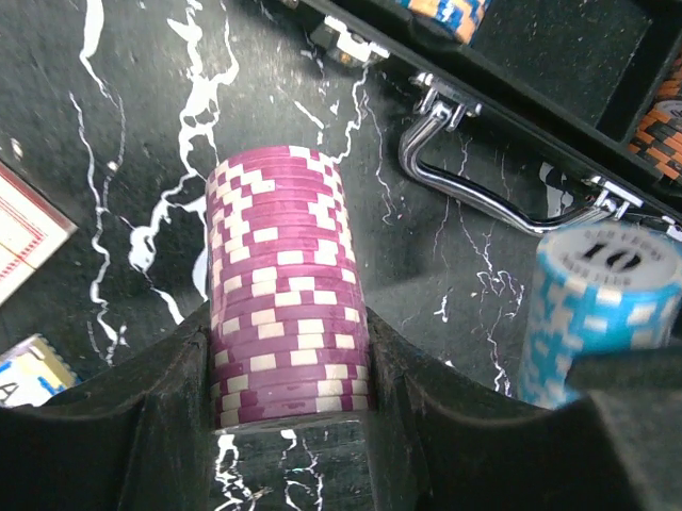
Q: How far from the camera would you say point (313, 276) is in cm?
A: Depth: 11.6 centimeters.
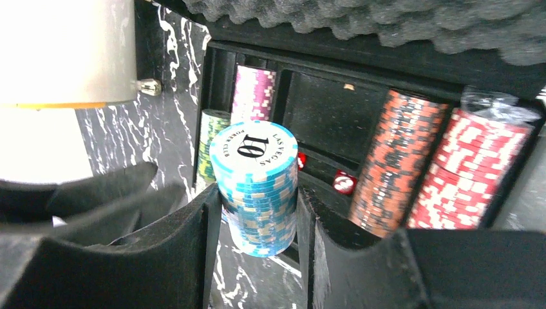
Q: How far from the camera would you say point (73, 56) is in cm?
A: Depth: 28.8 centimeters.
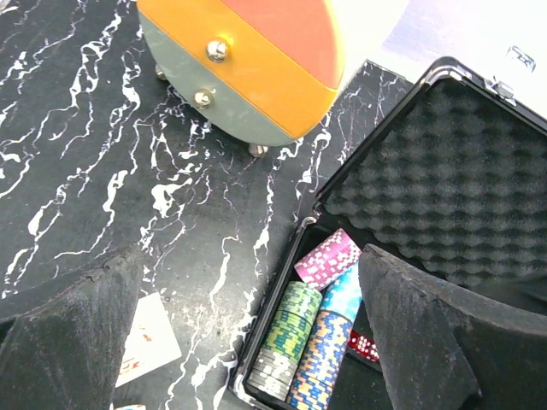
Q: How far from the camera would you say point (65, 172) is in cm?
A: Depth: 38.6 centimeters.
